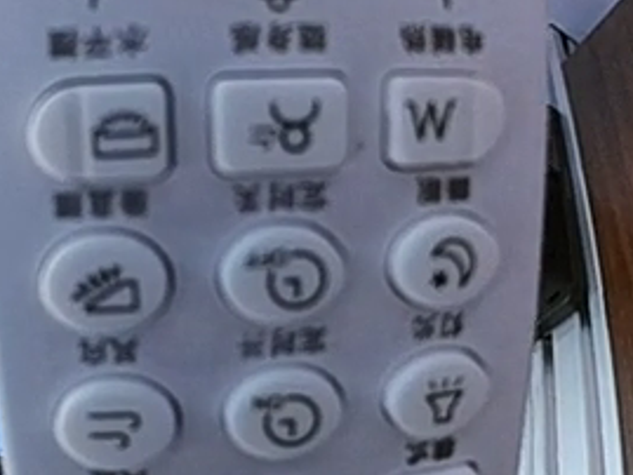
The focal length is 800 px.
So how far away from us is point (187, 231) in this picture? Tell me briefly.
That's 56 mm.

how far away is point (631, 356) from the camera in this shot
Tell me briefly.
Around 365 mm.

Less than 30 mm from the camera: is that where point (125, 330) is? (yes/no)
no

